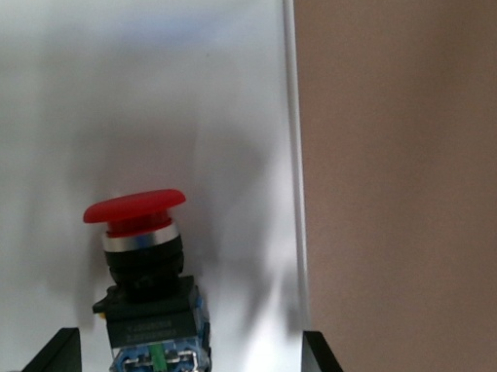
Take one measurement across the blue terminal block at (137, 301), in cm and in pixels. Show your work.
Real size ≈ 4.2 cm
Opposite edges: (94, 310), (198, 289)
Apparent size = √((198 − 94)² + (310 − 289)²) = 106 px
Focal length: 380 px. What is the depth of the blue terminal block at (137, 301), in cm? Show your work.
Depth = focal length × real size / apparent size = 380 × 4.2 / 106 = 15.1 cm
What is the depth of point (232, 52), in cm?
17.0
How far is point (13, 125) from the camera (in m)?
0.174
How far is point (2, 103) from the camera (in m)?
0.173
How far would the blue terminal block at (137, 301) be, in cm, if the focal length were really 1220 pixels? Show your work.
Depth = focal length × real size / apparent size = 1220 × 4.2 / 106 = 48.3 cm
